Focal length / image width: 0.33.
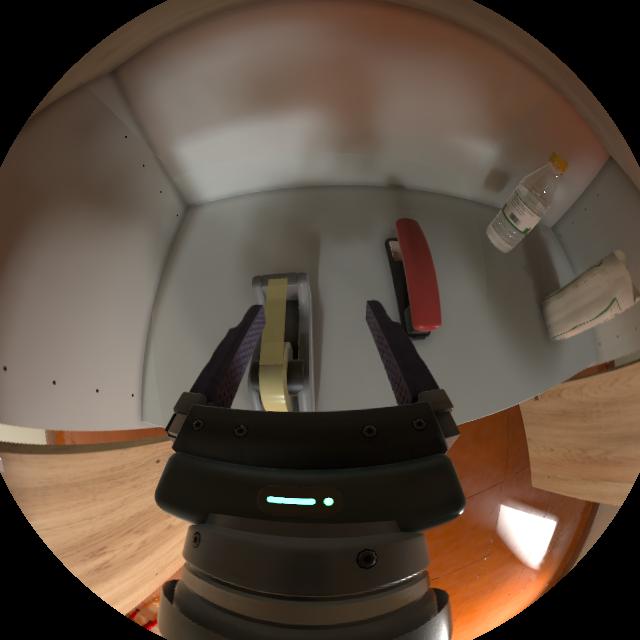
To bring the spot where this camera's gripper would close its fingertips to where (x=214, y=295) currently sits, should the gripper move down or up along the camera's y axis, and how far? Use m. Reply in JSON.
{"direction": "up", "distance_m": 0.027}

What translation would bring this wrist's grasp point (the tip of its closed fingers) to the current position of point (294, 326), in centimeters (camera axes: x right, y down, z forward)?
(-2.3, 1.3, 5.5)

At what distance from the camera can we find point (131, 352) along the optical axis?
8.41 inches

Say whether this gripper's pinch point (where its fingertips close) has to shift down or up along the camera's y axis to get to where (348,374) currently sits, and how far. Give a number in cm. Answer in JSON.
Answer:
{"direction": "down", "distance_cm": 6.6}

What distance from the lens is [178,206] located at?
0.308 metres

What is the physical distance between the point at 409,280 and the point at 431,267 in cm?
3.1

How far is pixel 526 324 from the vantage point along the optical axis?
234 millimetres

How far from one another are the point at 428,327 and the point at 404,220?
0.429 ft

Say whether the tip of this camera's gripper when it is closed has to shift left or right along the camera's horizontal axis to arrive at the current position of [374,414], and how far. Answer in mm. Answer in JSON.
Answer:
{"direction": "right", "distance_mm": 20}

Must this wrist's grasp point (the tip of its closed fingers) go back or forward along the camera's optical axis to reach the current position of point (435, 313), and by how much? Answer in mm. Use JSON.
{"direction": "forward", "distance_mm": 31}

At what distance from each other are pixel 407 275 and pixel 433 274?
0.030 meters

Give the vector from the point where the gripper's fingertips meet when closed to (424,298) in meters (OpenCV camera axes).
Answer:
(0.111, -0.015, 0.032)

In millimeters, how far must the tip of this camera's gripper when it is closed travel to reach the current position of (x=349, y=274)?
119

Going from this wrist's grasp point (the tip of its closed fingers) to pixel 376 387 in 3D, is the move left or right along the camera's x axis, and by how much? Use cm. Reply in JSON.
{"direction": "right", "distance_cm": 6.6}

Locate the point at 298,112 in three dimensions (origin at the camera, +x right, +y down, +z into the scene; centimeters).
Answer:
(-3.0, -29.0, 19.7)

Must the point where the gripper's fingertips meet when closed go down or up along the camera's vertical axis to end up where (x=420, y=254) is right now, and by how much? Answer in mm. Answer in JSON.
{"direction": "up", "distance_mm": 65}

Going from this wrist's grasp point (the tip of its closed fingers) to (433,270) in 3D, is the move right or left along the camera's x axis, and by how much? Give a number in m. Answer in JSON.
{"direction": "right", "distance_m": 0.127}

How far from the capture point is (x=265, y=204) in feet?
1.051

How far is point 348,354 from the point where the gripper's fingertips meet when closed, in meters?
0.087

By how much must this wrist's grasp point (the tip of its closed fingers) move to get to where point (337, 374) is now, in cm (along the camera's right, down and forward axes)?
(2.3, 6.6, 5.9)
